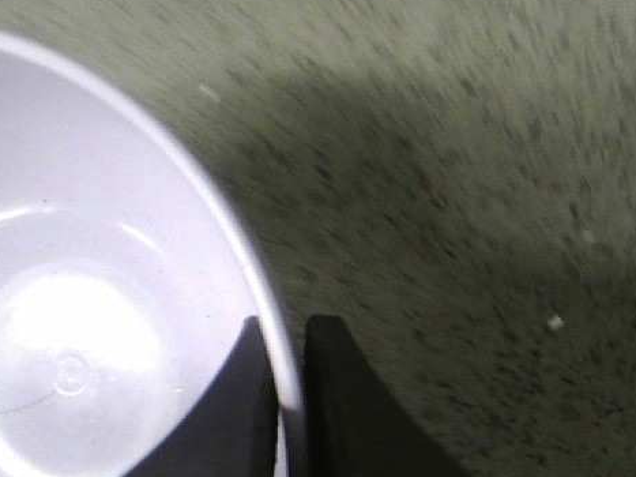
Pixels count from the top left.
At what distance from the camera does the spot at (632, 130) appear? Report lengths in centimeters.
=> 17.9cm
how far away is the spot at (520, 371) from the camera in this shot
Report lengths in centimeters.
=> 18.1cm
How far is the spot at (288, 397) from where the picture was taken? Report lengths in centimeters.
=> 9.7cm
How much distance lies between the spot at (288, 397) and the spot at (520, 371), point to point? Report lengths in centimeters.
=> 10.2cm
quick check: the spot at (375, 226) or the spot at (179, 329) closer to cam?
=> the spot at (179, 329)
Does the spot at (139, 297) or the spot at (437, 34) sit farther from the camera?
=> the spot at (437, 34)
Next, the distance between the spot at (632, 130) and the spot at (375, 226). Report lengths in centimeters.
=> 7.2cm
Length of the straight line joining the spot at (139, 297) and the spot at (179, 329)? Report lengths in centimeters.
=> 1.3cm
